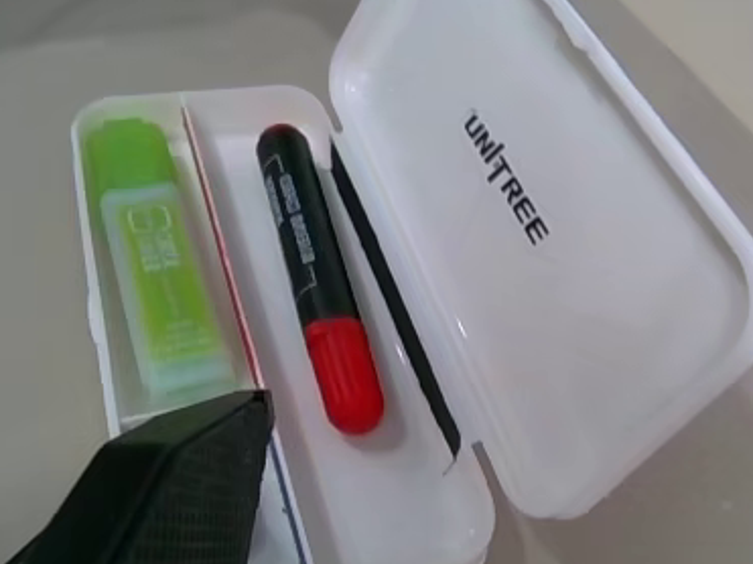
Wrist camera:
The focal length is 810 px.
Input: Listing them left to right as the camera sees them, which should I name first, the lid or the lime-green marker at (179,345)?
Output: The lime-green marker
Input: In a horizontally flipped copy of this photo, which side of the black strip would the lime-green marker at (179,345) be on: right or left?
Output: Right
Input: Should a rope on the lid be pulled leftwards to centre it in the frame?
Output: Yes
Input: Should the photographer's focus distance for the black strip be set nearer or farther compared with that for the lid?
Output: Farther
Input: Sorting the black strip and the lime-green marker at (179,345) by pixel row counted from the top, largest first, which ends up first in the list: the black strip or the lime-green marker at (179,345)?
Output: The lime-green marker
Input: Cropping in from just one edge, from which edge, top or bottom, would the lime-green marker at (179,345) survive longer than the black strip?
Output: Top
